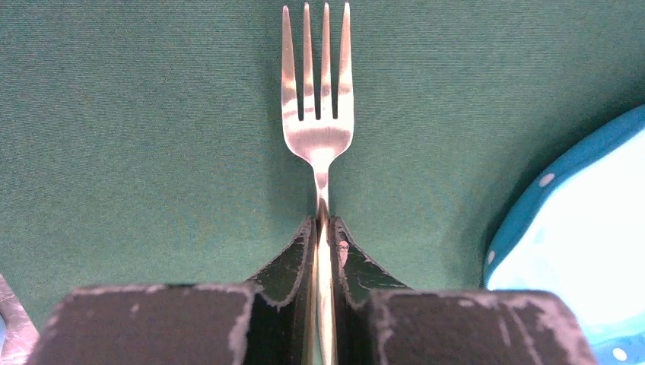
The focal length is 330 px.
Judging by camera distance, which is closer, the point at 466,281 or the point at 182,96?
the point at 182,96

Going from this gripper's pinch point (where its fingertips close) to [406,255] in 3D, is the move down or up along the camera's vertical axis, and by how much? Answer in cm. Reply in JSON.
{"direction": "down", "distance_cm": 2.0}

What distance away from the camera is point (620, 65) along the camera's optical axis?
0.136m

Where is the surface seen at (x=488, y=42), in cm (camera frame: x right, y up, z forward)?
(6.2, 5.4, 12.5)

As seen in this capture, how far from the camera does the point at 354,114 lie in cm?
13.3

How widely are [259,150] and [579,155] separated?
0.137m

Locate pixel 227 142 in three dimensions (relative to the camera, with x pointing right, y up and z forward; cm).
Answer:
(-4.1, 1.7, 13.2)

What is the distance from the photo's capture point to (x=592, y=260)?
0.183 m

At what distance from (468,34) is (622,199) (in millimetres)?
121

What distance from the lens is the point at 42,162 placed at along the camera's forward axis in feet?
0.416

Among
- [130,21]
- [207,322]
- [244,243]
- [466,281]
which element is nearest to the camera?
[207,322]

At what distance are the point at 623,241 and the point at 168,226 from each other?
23.6 centimetres

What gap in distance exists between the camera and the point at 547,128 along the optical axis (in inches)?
5.76

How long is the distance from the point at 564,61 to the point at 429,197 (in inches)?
3.07

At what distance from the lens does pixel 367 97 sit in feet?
0.428

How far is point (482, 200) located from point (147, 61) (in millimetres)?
157

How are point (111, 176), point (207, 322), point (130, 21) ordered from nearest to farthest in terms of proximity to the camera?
1. point (207, 322)
2. point (130, 21)
3. point (111, 176)

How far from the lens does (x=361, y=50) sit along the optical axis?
0.121 metres

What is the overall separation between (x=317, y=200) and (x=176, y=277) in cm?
8.3

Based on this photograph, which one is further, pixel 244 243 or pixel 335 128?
pixel 244 243

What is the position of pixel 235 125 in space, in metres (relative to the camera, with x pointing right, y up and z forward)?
(-0.036, 0.023, 0.129)

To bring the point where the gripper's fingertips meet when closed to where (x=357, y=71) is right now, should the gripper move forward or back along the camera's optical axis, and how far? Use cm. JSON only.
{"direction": "back", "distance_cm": 2.5}

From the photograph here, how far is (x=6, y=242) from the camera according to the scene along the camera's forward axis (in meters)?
0.140

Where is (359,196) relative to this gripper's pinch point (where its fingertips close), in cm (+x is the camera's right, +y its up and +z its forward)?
(1.7, 1.3, 0.4)

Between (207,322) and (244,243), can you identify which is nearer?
(207,322)

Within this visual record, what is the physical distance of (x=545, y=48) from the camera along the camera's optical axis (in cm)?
12.9

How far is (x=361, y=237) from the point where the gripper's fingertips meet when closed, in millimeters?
26
